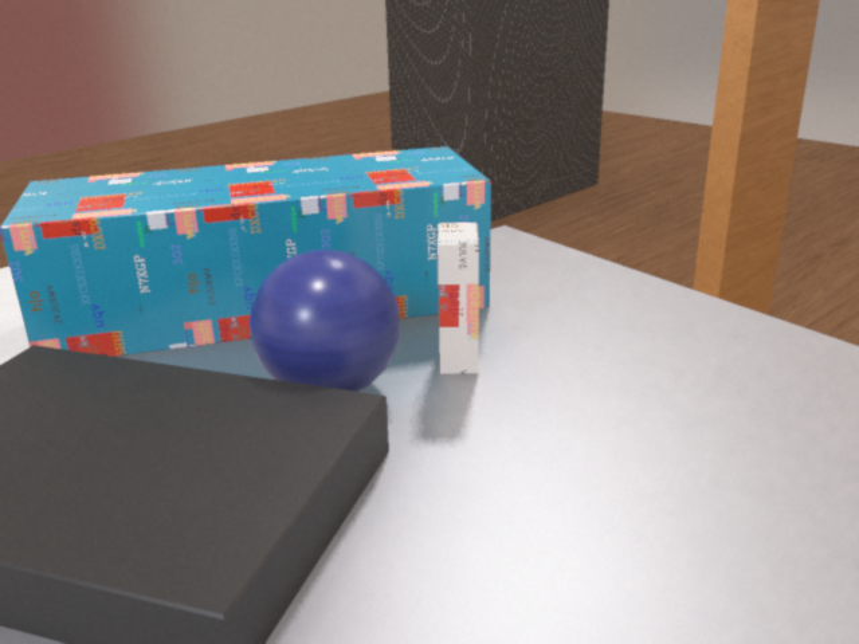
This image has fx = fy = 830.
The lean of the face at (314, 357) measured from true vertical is 0°.
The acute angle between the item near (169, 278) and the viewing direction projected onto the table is 76°.
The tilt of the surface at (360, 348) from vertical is 2°.
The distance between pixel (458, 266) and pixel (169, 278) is 6 inches.
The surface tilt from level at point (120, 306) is 90°.
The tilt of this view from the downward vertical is 65°.
